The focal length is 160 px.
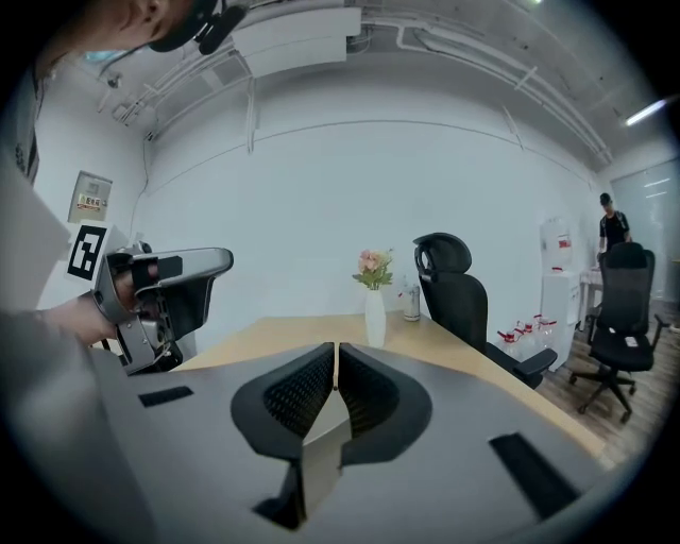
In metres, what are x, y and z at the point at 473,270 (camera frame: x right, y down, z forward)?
(0.918, 0.022, 0.911)

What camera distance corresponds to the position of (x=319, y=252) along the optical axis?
0.99m

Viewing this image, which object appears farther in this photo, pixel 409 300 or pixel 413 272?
pixel 413 272

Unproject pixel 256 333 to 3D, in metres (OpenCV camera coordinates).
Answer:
(-0.430, 0.343, 0.748)

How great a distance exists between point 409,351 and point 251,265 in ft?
3.46

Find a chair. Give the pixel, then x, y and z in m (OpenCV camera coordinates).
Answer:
(451, 277), at (0.390, 0.037, 0.493)

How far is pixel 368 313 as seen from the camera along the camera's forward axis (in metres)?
0.56

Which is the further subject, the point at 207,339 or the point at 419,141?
the point at 207,339

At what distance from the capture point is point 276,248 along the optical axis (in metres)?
1.01

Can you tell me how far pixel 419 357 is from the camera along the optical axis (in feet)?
1.43

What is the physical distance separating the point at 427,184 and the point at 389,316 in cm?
90.0

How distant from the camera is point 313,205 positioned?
3.261ft

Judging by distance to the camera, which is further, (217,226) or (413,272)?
(217,226)

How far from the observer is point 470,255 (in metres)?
0.45

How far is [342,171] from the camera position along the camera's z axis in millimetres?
978

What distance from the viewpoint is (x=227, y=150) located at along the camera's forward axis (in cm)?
103.6

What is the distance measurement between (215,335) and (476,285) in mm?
1649

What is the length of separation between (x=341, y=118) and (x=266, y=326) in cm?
155.4
